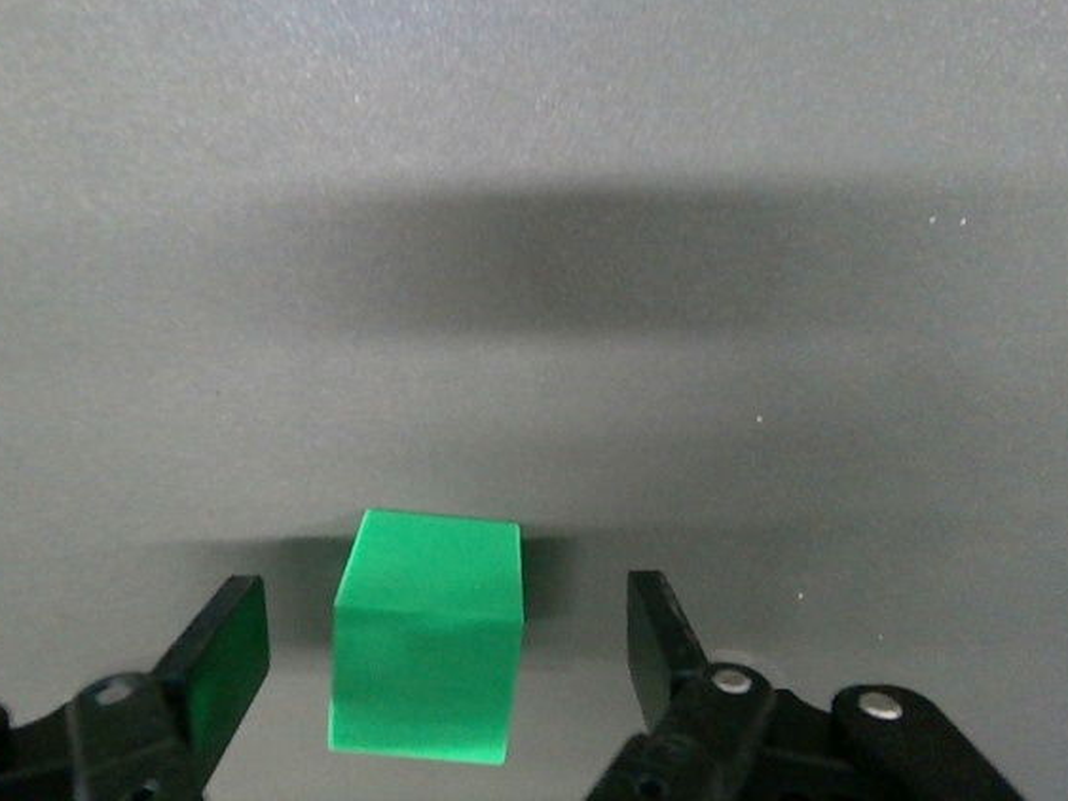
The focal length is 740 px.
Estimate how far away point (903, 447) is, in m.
0.154
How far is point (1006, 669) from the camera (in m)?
0.170
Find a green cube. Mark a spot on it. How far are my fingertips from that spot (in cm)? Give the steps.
Where the fingertips would meet: at (449, 631), depth ≈ 16.4 cm
Green cube: at (427, 636), depth ≈ 13.2 cm
Forward = object depth - fingertip depth = 13.2 - 16.4 = -3.2 cm
Right of the fingertips ≈ -0.2 cm
Down from the fingertips ≈ -1.1 cm
Distance = √(forward² + right² + down²) = √((-3.2)² + (-0.2)² + (-1.1)²) = 3.4 cm
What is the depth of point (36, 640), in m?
0.168
